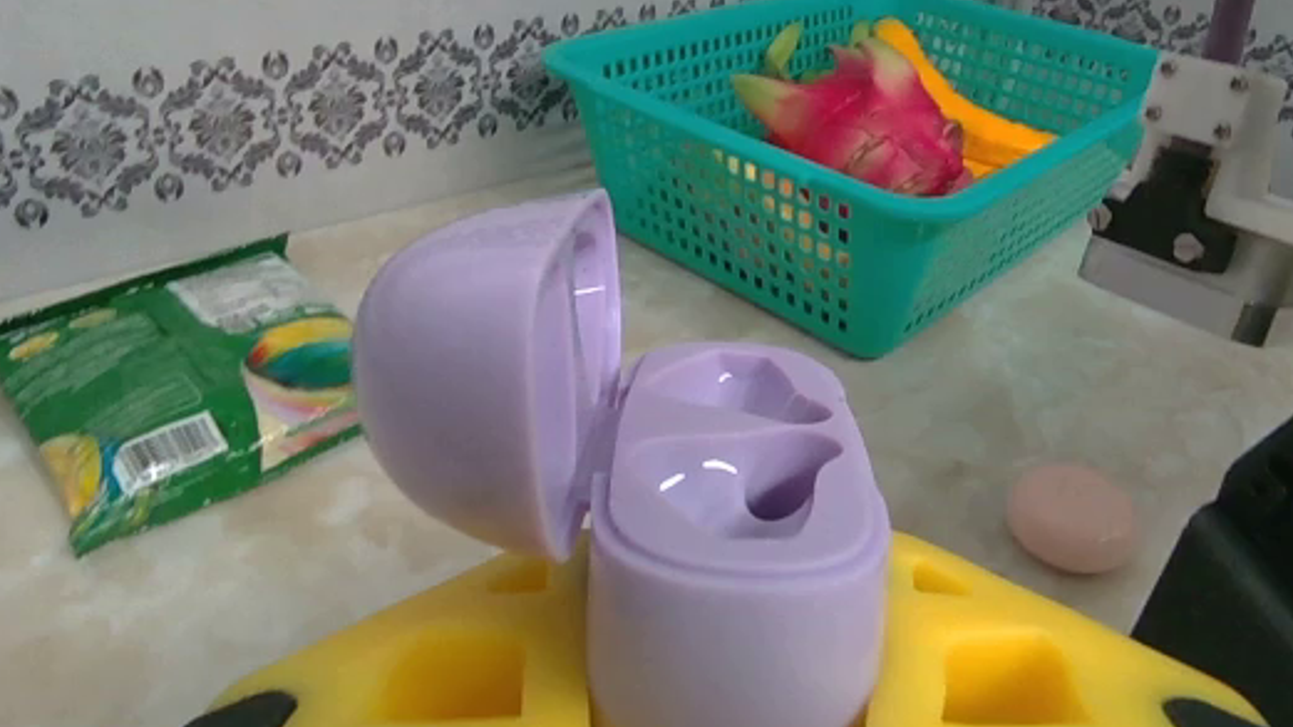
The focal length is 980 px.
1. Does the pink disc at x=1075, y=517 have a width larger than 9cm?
Nope
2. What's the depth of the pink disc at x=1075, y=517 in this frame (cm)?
37cm
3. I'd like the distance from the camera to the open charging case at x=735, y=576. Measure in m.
0.06m
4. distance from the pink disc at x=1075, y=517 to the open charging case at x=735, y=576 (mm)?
348mm
